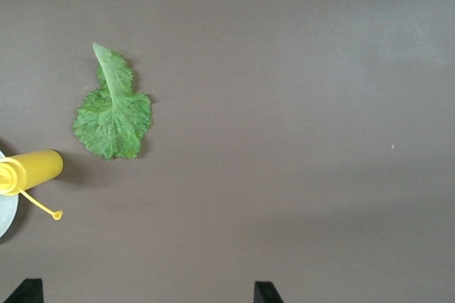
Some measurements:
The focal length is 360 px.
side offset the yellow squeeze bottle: left by 0.179 m
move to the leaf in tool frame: left by 0.078 m, up by 0.074 m, forward by 0.394 m
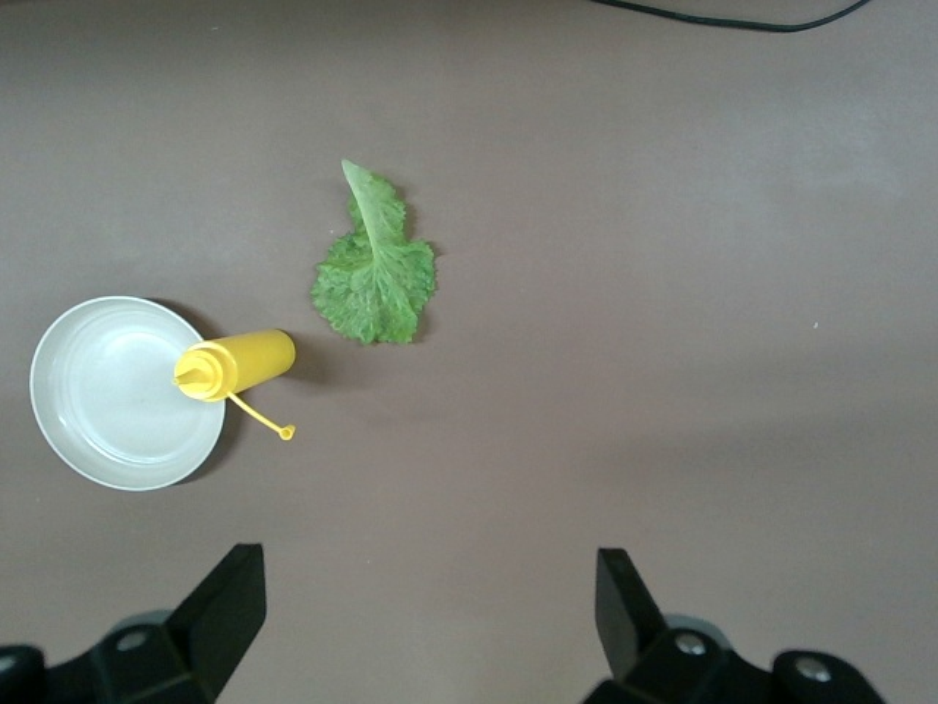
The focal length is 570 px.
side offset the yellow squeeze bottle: left by 0.179 m
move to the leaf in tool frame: left by 0.078 m, up by 0.084 m, forward by 0.393 m
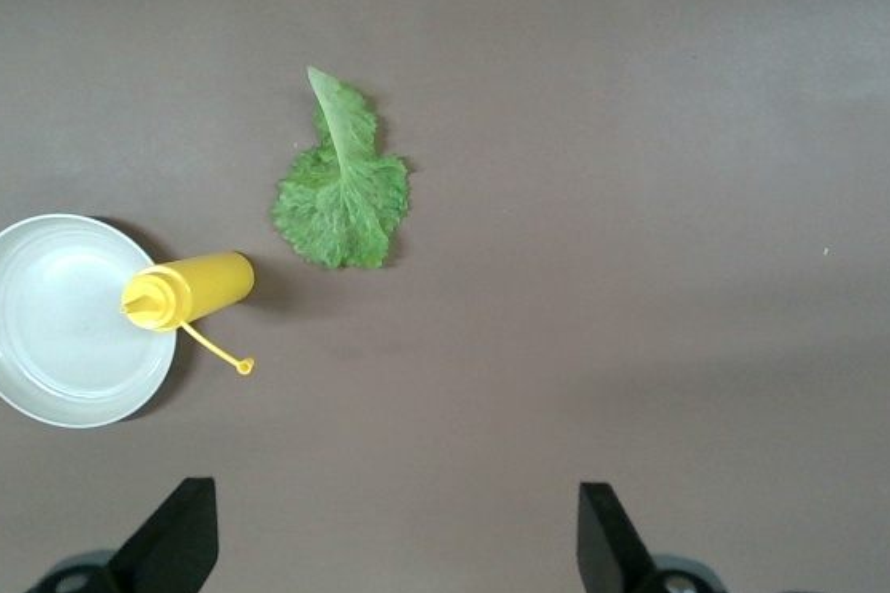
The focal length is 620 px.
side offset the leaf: left by 0.075 m
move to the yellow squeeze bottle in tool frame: left by 0.173 m, up by 0.013 m, forward by 0.260 m
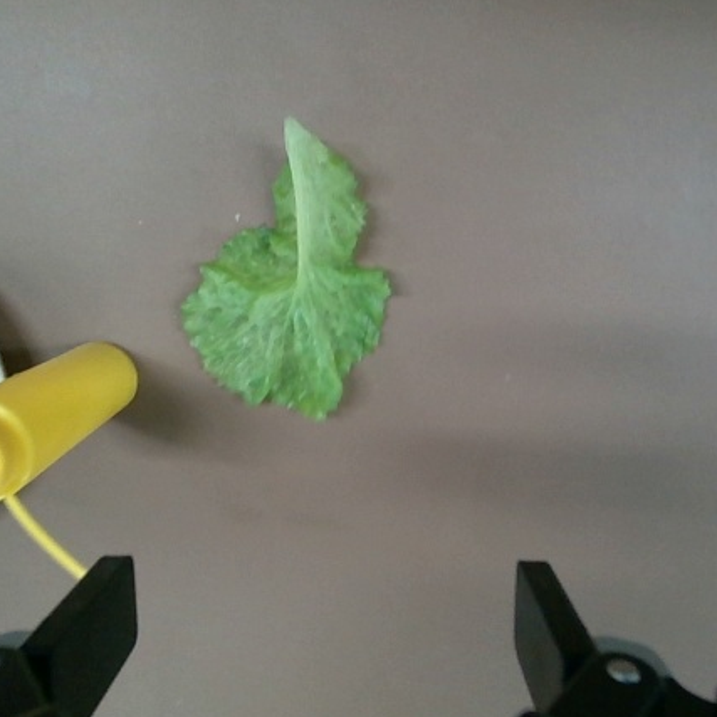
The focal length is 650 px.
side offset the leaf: left by 0.039 m
